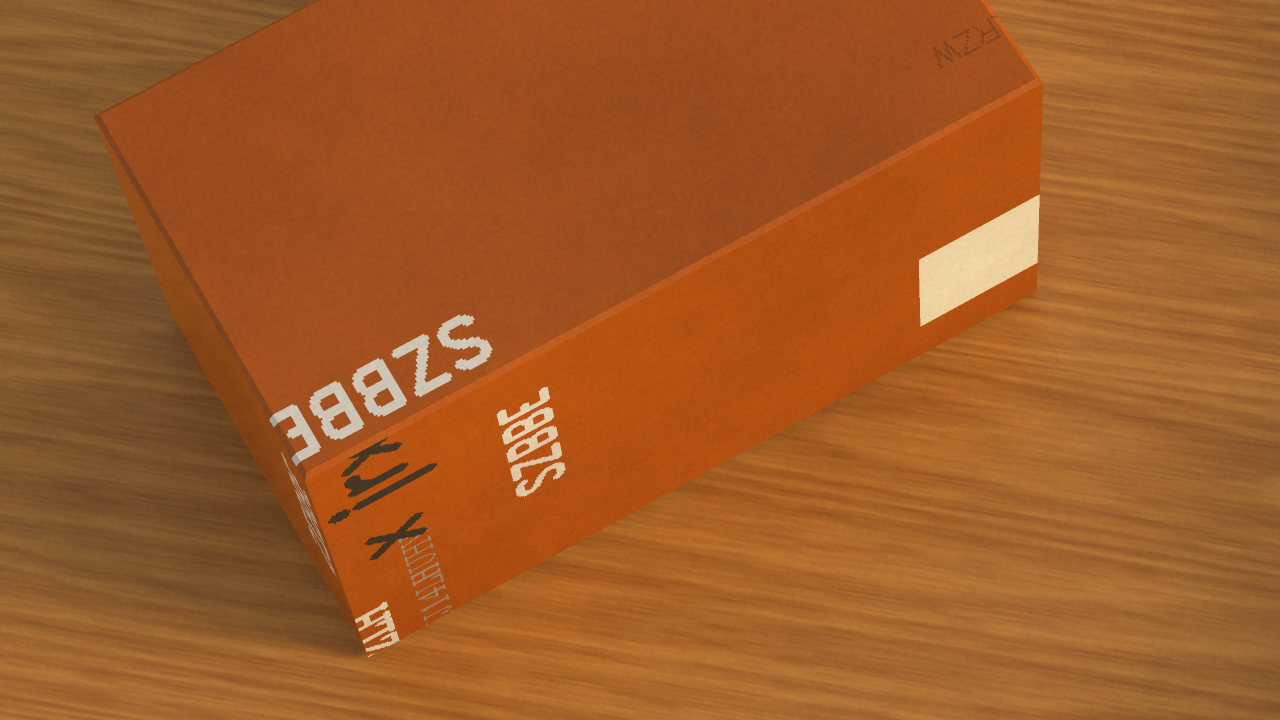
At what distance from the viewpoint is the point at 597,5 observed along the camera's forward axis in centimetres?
63.6

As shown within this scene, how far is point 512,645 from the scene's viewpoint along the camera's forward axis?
674mm

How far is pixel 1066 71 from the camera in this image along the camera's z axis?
70.7 cm

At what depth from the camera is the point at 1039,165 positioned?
0.651 meters

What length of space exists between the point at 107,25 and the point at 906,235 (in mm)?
152

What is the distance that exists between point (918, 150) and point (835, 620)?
0.278 ft

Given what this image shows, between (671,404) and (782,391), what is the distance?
0.081ft

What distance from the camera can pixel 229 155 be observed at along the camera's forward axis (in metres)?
0.630

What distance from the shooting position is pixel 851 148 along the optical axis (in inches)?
24.56

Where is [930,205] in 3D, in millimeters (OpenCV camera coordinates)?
(42, -22, 642)

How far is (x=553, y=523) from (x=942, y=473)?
61 mm

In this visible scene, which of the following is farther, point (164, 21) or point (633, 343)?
point (164, 21)

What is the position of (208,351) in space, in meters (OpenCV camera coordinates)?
(-0.065, -0.001, 0.661)

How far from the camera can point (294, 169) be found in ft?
2.062

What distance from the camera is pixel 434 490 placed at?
24.99 inches

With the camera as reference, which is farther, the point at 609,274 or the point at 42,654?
the point at 42,654

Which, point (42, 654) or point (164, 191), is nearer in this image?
point (164, 191)
